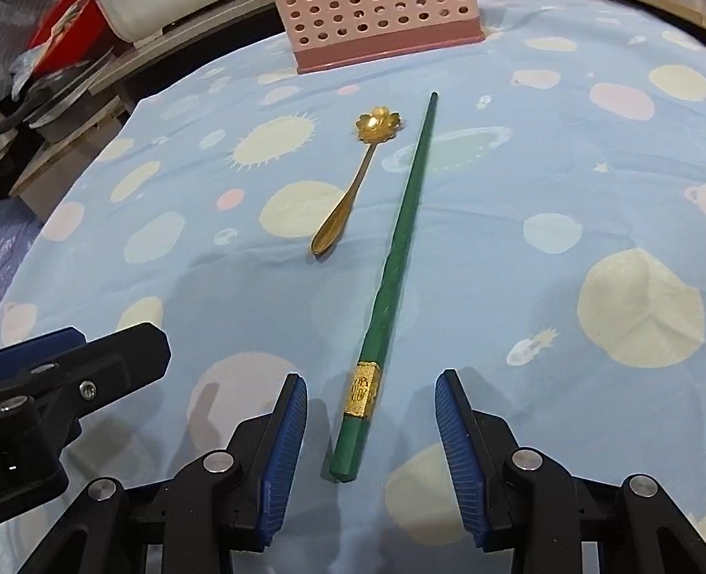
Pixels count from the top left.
**600 mm — is point [617, 43] closer than that to the camera?**
Yes.

**Estimate the distance between the camera and point [110, 341].**
103 mm.

**Give me the depth of point [331, 291].**
164 mm.

**Who's closer to the camera, point [265, 194] or point [211, 296]?**
Point [211, 296].

